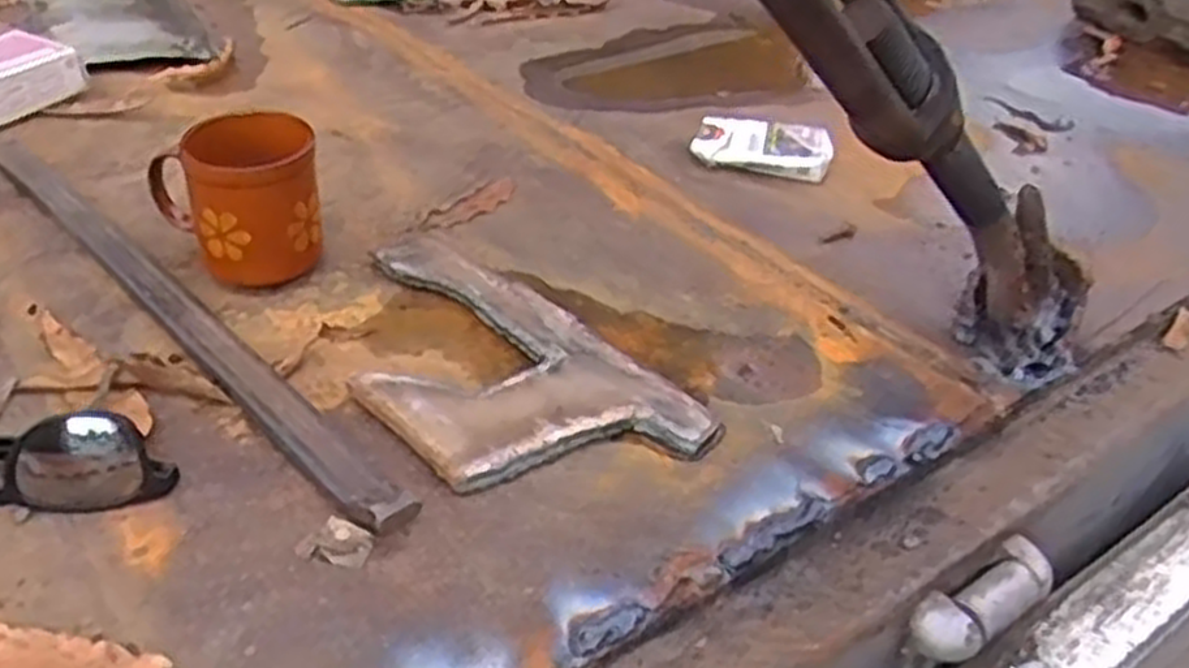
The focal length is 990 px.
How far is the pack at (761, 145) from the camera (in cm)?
77.6
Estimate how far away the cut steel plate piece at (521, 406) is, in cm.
53.7
